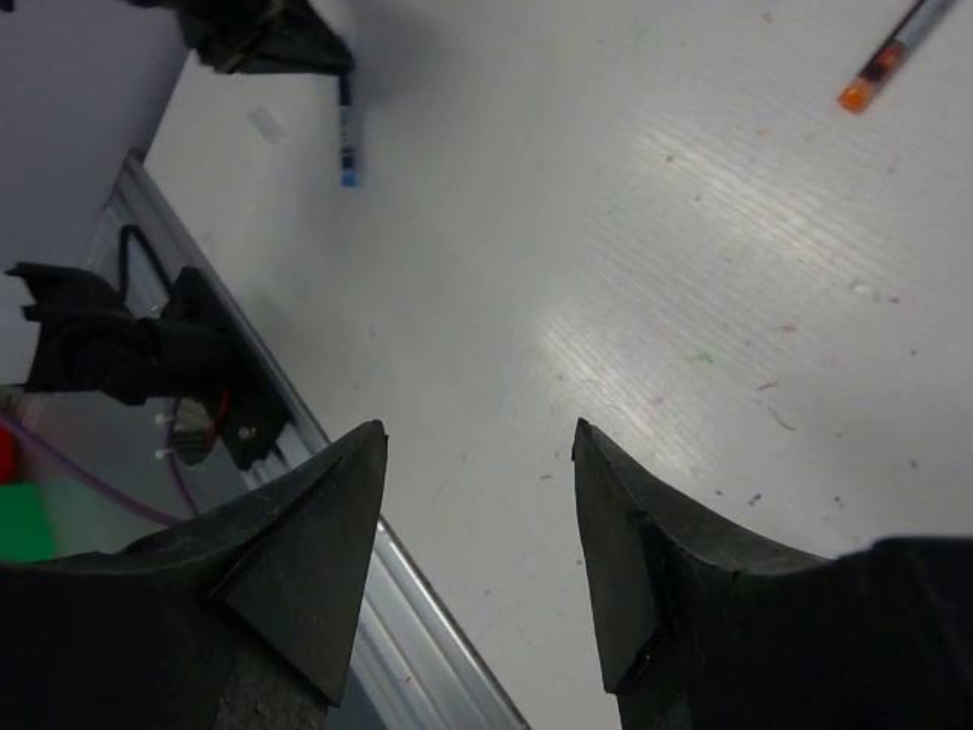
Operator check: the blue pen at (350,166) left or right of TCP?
left
